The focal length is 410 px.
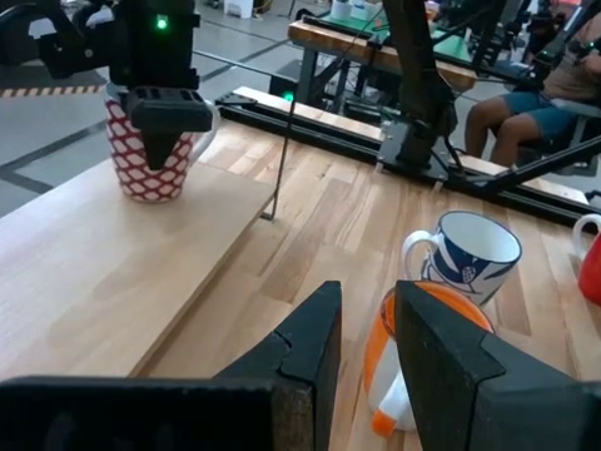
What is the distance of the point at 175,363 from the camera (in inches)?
13.65

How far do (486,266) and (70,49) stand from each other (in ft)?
1.242

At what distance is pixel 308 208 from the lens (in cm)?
57.2

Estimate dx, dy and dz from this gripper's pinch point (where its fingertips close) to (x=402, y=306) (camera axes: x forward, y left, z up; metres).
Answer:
(-0.016, -0.004, 0.001)

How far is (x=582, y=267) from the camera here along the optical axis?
0.525 metres

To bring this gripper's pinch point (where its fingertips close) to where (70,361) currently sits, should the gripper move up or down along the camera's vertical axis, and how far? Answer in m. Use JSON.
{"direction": "down", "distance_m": 0.072}

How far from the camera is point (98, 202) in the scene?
1.411 feet

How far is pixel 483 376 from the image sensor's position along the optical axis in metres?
0.058

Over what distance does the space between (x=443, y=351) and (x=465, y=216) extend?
1.253 ft

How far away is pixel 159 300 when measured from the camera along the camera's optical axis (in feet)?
1.122

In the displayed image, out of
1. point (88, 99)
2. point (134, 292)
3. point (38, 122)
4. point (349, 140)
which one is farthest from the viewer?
point (88, 99)

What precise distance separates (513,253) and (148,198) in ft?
1.230

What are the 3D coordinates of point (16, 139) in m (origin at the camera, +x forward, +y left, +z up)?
(2.107, 1.384, 0.421)

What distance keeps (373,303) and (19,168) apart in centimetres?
201.8

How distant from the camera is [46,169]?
194.6 cm

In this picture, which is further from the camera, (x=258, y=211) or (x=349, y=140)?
(x=349, y=140)

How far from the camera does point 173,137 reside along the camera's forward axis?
1.258 ft

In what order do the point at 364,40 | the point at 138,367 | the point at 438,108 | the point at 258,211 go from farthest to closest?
1. the point at 364,40
2. the point at 438,108
3. the point at 258,211
4. the point at 138,367

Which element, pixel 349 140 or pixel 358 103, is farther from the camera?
pixel 358 103

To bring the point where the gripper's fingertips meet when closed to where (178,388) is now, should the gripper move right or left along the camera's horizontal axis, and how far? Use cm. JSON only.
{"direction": "left", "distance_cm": 3.0}

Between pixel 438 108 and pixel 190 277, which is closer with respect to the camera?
pixel 190 277

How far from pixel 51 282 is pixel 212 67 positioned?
11.590ft

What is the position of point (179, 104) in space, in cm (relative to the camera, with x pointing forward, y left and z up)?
(29.8, 8.5, 8.6)

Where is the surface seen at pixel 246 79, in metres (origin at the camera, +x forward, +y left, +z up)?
(3.430, 0.443, 1.212)

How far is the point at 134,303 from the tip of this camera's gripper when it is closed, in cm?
27.6

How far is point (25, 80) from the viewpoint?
2.668 meters

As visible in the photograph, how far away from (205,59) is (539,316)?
3.761 metres
